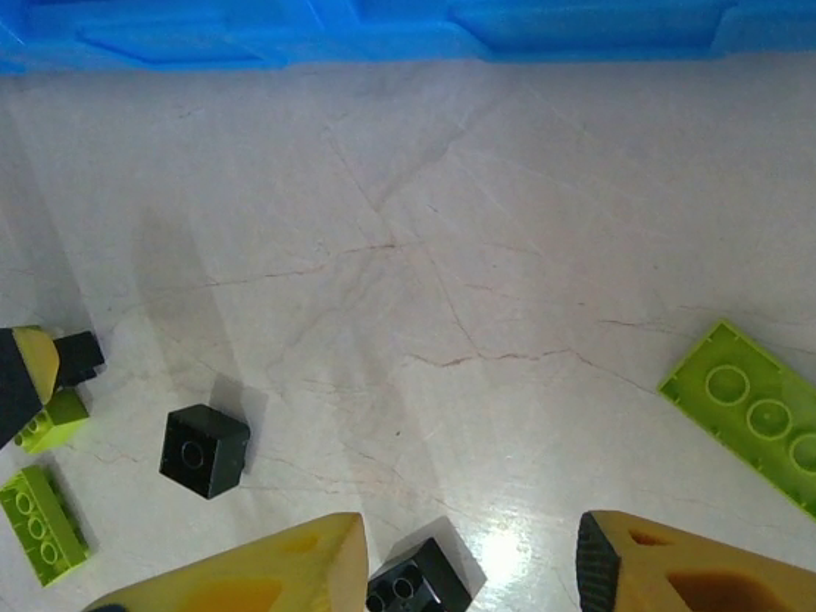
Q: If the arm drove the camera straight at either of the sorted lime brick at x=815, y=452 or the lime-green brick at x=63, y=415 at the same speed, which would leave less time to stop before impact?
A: the sorted lime brick
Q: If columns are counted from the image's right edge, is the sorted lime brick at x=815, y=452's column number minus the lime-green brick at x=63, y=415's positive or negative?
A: negative
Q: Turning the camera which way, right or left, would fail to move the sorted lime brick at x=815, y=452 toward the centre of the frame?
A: left
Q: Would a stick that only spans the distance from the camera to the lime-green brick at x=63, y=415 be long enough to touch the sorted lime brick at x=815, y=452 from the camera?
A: yes
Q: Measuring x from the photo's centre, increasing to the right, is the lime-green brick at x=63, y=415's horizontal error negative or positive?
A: negative
